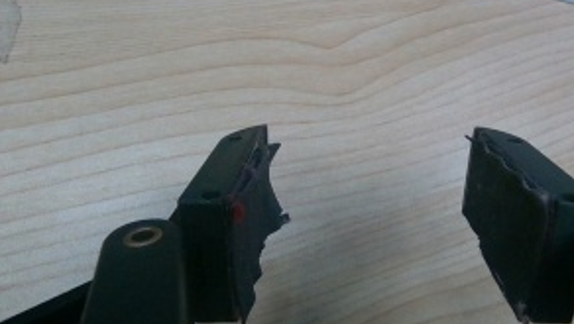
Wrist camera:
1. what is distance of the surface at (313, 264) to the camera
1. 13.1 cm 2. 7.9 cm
1
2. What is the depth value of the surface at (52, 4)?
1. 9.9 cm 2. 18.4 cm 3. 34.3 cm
2
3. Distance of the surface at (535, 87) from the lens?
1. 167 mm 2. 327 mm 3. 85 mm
1
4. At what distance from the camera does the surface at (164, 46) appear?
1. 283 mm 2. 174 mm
2
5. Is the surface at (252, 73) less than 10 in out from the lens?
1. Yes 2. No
1
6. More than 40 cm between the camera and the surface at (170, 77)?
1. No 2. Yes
1
